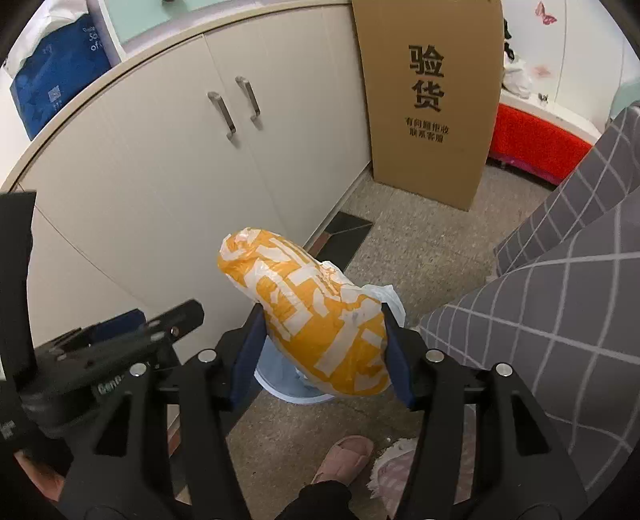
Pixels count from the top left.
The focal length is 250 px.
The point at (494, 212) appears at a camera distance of 0.83 meters.
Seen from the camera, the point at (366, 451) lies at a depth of 0.47 meters.
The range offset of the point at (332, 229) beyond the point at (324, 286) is 0.83 meters.
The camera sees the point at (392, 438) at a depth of 0.50 meters.
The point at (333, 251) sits 0.88 meters from the camera.
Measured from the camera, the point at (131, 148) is 0.28 meters away.
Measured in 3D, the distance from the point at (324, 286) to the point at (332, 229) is 0.83 meters.
